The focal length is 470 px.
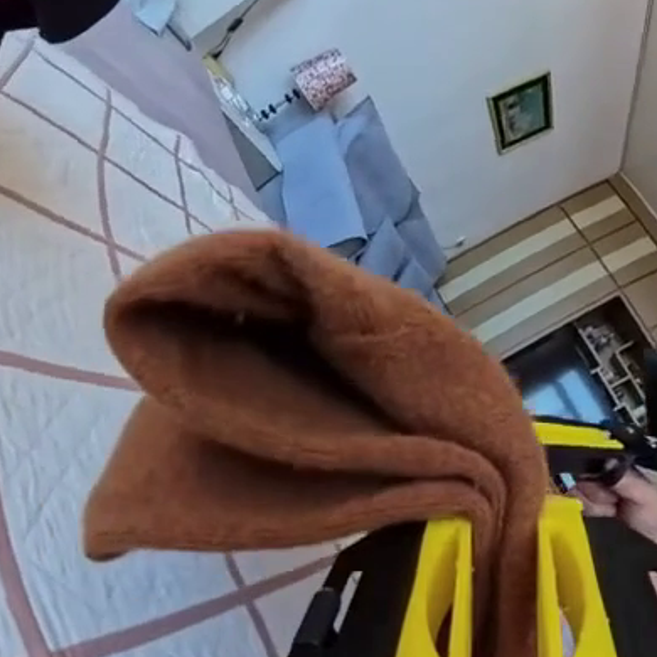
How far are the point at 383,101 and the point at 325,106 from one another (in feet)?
1.449

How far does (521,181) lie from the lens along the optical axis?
11.962 feet

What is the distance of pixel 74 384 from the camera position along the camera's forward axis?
34.8cm

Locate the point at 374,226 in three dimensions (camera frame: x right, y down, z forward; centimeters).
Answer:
(24.6, -60.0, 285.6)

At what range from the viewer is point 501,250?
407.1 centimetres

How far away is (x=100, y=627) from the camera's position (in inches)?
8.75

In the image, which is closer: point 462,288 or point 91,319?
point 91,319

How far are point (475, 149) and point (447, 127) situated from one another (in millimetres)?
352

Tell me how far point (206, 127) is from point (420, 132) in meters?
2.010

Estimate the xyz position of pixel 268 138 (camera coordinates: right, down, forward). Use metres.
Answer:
(-0.336, -0.952, 2.420)

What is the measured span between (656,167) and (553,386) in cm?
203.9

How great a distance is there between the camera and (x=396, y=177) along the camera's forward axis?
282.7 centimetres

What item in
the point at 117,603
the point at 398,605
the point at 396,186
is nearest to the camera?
the point at 398,605

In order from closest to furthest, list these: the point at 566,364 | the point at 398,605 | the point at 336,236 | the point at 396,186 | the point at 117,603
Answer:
the point at 398,605, the point at 117,603, the point at 336,236, the point at 396,186, the point at 566,364

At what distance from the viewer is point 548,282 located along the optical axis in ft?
12.448

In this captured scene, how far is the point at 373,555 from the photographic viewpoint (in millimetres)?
90

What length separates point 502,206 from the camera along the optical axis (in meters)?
3.844

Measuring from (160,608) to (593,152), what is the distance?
4317mm

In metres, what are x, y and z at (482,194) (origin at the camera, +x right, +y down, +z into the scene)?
(1.116, -1.095, 3.637)

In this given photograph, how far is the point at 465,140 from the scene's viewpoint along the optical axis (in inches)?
122.66

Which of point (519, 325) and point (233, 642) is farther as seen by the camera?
point (519, 325)

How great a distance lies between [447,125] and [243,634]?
10.321 feet

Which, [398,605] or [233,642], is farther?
[233,642]
